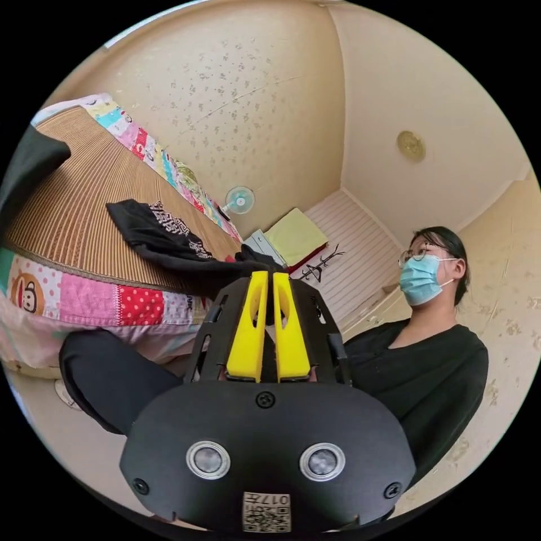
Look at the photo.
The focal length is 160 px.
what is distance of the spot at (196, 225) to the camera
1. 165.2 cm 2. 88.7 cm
2. 88.7 cm

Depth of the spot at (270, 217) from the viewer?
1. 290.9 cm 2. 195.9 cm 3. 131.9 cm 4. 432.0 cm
1. 290.9 cm

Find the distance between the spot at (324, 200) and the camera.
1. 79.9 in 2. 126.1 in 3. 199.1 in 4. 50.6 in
2. 126.1 in

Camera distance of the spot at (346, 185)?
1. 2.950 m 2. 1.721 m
1. 2.950 m

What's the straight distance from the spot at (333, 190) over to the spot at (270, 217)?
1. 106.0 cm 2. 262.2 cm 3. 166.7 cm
3. 166.7 cm

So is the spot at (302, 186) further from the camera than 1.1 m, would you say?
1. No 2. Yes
2. Yes

